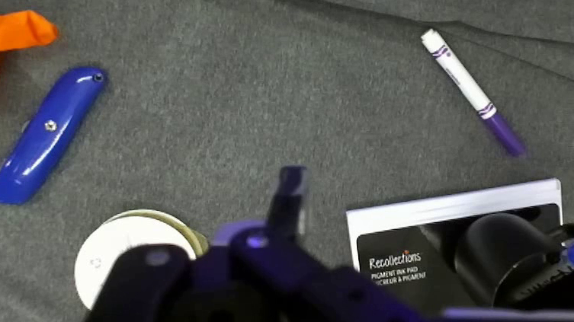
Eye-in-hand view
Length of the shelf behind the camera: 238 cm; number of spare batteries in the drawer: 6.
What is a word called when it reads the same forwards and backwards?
A word that reads the same in both directions is called a palindrome.
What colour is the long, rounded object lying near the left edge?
The long, rounded object is blue.
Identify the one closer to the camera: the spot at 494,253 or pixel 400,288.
the spot at 494,253
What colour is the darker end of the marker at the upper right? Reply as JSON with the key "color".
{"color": "purple"}
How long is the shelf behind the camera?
238 cm
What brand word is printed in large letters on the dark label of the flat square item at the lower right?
Recollections
